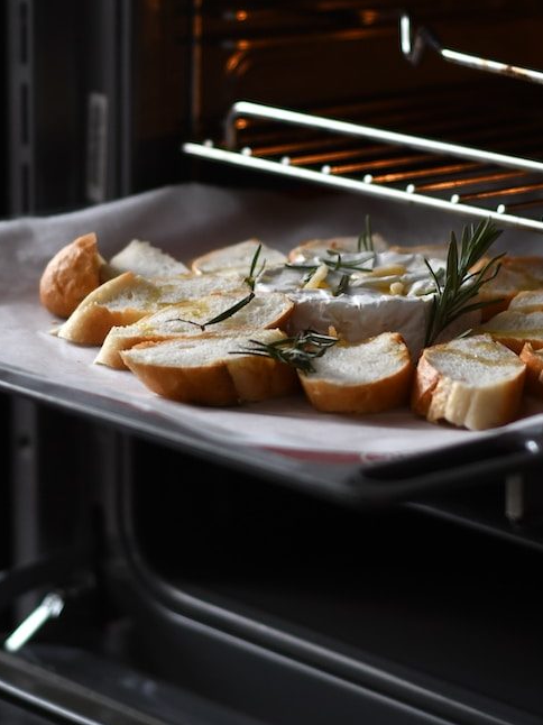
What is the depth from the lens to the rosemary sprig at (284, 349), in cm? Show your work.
Opposite edges: (232, 354), (338, 340)
Actual size parallel to the image plane ~ 5.4 cm
Size in the image = sqrt((338 - 232)**2 + (354 - 340)**2) = 107 px
Focal length ~ 3420 px
Depth = focal length * actual size / size in the image = 3420 * 5.4 / 107 = 172.6 cm
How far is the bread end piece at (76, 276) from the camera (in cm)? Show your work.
Opposite edges: (98, 246), (41, 305)
Actual size parallel to the image plane ~ 4.5 cm
Size in the image = sqrt((98 - 41)**2 + (305 - 246)**2) = 82 px
Depth = focal length * actual size / size in the image = 3420 * 4.5 / 82 = 187.7 cm
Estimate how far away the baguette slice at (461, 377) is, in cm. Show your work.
Opposite edges: (413, 384), (525, 384)
Actual size parallel to the image plane ~ 5.5 cm
Size in the image = 525 - 413 = 112 px
Depth = focal length * actual size / size in the image = 3420 * 5.5 / 112 = 167.9 cm
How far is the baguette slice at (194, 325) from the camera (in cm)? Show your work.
Opposite edges: (95, 358), (293, 304)
Actual size parallel to the image plane ~ 10.6 cm
Size in the image = sqrt((293 - 95)**2 + (358 - 304)**2) = 205 px
Depth = focal length * actual size / size in the image = 3420 * 10.6 / 205 = 176.8 cm
